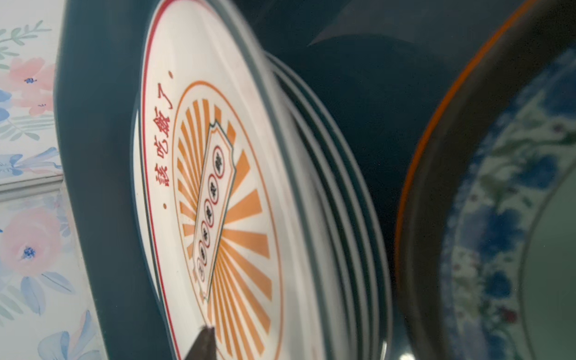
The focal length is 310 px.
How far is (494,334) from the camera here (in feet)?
0.28

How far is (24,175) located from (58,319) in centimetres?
31.5

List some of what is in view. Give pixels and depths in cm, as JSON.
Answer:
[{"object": "sunburst plate", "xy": [221, 189], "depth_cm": 12.5}, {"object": "blue-patterned plate", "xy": [557, 228], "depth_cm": 7.4}]

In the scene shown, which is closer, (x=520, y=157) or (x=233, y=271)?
(x=520, y=157)

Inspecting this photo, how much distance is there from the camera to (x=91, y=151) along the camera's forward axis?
0.20 metres

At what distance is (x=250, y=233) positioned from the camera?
0.364ft

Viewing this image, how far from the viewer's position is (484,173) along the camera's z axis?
0.253 feet

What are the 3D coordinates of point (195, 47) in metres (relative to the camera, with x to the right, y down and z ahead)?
(-0.034, -0.045, 0.110)

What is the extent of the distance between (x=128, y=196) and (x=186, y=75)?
13.1cm

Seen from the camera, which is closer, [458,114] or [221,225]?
[458,114]

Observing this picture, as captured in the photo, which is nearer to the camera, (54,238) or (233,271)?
(233,271)

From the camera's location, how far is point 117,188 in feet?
0.71

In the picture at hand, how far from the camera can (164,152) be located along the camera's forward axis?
0.17 meters

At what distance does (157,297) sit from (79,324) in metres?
0.68

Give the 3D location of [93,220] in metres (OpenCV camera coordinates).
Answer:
(-0.135, 0.026, 0.205)

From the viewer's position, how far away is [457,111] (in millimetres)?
74

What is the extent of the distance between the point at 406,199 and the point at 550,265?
0.106 feet

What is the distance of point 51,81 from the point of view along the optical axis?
1.245 ft
